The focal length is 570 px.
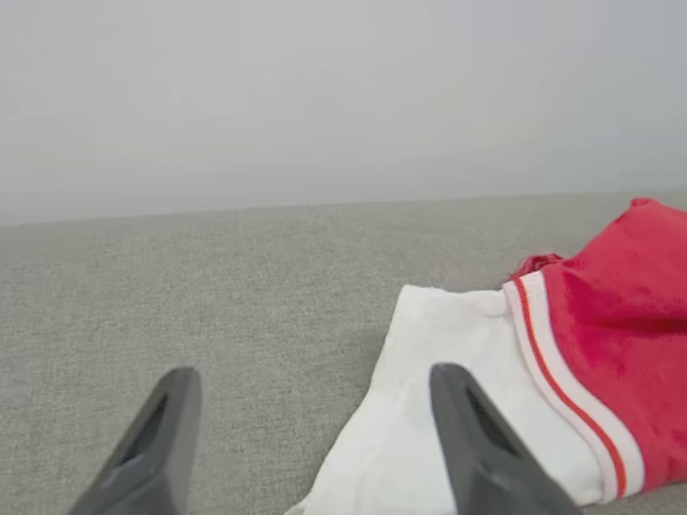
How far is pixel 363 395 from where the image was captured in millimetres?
257

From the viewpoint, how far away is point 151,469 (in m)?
0.076

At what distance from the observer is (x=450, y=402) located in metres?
0.094

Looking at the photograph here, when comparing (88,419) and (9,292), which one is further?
(9,292)

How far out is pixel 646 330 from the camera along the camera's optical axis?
25.0 centimetres

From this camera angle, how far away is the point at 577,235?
399 millimetres

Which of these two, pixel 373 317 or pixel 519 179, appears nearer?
pixel 373 317

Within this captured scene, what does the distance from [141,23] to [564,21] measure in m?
0.385

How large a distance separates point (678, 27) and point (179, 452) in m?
0.687

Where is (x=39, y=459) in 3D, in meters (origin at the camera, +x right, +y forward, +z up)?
(-0.125, 0.221, -0.082)

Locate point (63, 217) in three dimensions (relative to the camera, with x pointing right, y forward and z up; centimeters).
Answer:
(-27.1, 55.4, 3.9)

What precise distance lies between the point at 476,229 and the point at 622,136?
0.360m

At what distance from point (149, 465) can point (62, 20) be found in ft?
1.603

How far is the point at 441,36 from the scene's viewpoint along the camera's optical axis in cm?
55.7

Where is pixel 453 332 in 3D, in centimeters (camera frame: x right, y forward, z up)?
(4.9, 25.5, -3.4)

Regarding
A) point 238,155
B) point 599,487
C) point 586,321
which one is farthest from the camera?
point 238,155

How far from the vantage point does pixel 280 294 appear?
32.1 centimetres

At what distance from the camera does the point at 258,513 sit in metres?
0.205

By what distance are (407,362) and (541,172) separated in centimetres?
47.7

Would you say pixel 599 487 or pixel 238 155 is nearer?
pixel 599 487

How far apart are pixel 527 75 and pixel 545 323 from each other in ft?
1.373

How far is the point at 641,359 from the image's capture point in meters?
0.237

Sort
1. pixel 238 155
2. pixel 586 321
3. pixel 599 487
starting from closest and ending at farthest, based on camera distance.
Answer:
pixel 599 487
pixel 586 321
pixel 238 155
